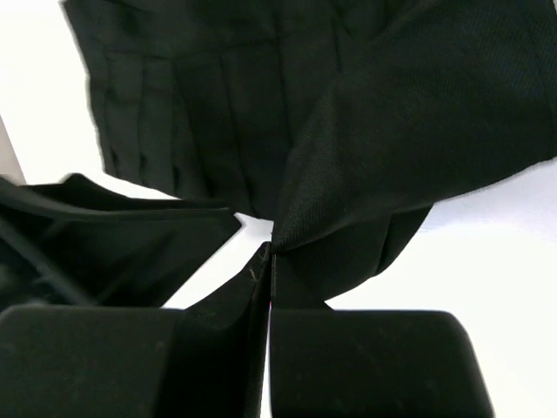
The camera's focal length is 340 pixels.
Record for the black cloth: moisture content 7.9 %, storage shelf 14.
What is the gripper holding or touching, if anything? Black fabric, at its tips
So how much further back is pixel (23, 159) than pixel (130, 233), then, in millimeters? approximately 375 millimetres
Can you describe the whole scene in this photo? A dark gripper reaches in from the bottom of the view towards black material lying on a bright white surface. Some of the material has pleat-like folds, and another dark, blurry shape sits at the left.
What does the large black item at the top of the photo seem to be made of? It seems to be made of woven fabric.
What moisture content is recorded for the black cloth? 7.9 %
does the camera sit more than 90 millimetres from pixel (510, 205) yes
